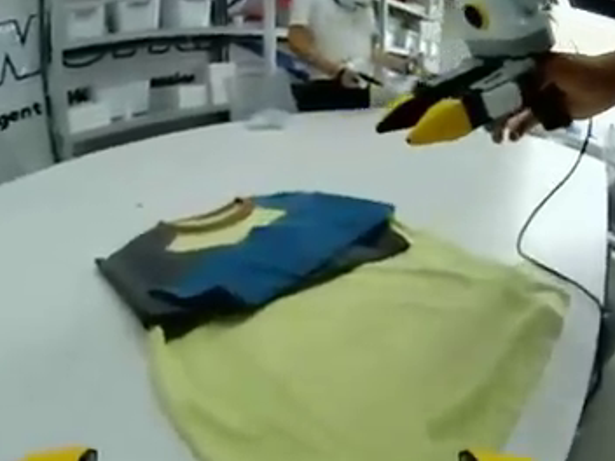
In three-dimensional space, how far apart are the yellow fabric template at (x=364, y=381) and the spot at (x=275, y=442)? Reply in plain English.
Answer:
Best guess: 3 inches.
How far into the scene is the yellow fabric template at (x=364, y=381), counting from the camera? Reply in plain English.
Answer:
The yellow fabric template at (x=364, y=381) sits about 9 inches away.
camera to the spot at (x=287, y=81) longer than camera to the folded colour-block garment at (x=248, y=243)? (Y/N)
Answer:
Y
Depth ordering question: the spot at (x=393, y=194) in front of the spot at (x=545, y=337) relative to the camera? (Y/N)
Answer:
N
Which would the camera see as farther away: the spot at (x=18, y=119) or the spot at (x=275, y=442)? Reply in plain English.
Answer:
Looks like the spot at (x=18, y=119).
